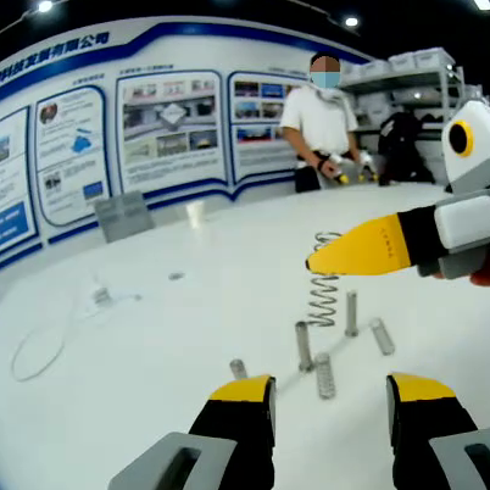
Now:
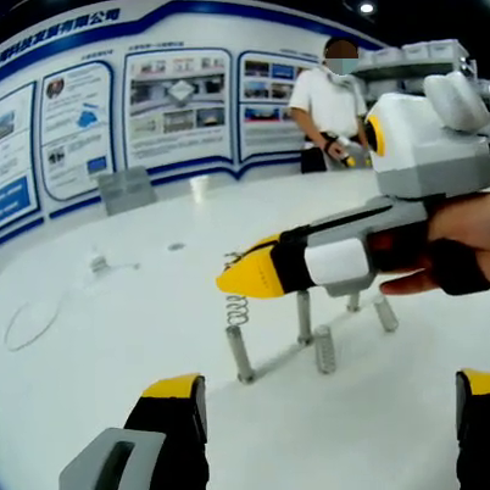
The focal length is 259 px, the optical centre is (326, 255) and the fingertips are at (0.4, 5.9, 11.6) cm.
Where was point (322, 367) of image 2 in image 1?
[323, 393]
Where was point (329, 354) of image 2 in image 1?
[329, 379]
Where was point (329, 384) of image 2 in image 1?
[331, 408]
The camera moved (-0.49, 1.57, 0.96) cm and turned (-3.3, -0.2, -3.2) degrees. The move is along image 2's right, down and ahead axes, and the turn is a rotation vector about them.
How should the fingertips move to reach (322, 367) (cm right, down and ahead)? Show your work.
Same point in image 1: (323, 393)
Lens distortion: too large to triangulate
Depth ≈ 21.1 cm
Right of the camera ≈ -0.3 cm
Down from the camera ≈ 9.8 cm
Offset = (right, down, depth) − fingertips = (-0.3, 9.8, 21.1) − (0.4, 5.9, 11.6) = (-0.7, 3.9, 9.5) cm
Between the fingers? no
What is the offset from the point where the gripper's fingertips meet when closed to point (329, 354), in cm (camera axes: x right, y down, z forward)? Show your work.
Same point in image 1: (329, 379)
Lens distortion: too large to triangulate
Depth ≈ 22.5 cm
Right of the camera ≈ 0.3 cm
Down from the camera ≈ 9.1 cm
Offset = (right, down, depth) − fingertips = (0.3, 9.1, 22.5) − (0.4, 5.9, 11.6) = (-0.1, 3.2, 10.9) cm
Between the fingers? no
